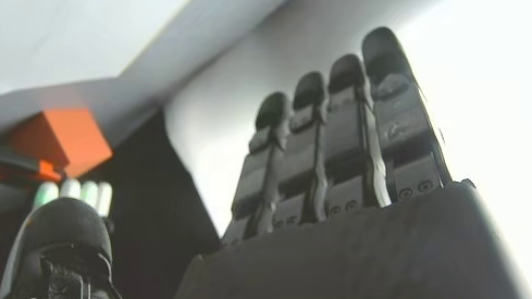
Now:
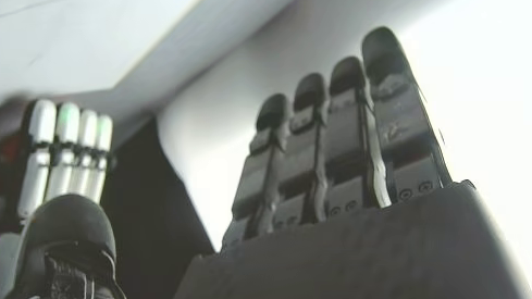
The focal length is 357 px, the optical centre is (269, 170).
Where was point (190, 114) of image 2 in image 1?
[197, 105]
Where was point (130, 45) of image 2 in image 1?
[134, 31]
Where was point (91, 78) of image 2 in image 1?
[96, 66]
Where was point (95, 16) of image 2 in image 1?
[97, 0]
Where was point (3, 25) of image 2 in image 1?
[3, 7]
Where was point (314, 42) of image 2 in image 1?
[323, 31]
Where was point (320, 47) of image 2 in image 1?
[329, 35]
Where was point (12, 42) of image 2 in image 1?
[13, 26]
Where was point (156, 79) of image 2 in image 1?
[162, 69]
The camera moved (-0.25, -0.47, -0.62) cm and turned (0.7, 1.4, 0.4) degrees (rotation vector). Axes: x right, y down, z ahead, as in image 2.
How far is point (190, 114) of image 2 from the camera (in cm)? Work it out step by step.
Match in image 1: (197, 105)
Lens distortion: small
Corrected for the turn = (197, 105) rotated by (-0.7, -1.4, -0.4) degrees = (188, 110)
Parallax in y = 110 - 114 = -4 px, too small to triangulate
Depth by eye: about 48.8 cm
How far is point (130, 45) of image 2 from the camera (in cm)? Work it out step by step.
Match in image 1: (134, 31)
Lens distortion: small
Corrected for the turn = (134, 31) rotated by (-0.7, -1.4, -0.4) degrees = (124, 36)
Parallax in y = 36 - 45 = -9 px, too small to triangulate
Depth by eye: about 28.2 cm
